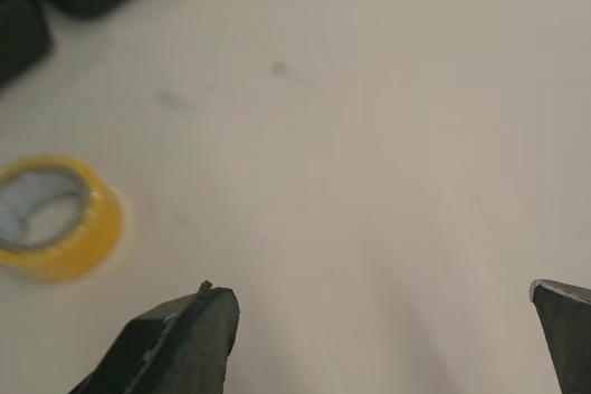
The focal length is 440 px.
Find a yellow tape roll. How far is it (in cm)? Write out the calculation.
Pixel: (34, 182)
Endpoints: (61, 156), (61, 279)
Span in pixels = 279 − 156 = 123 px
True span ≈ 5.1 cm
Depth = focal length × true span ÷ span in pixels = 440 × 5.1 ÷ 123 = 18.2 cm
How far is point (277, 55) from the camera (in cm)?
22.2
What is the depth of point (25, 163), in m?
0.178
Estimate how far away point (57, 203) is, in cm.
18.7
